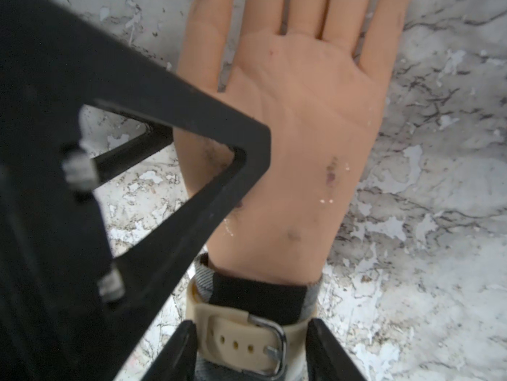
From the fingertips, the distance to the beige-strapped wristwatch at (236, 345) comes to 0.006 m.
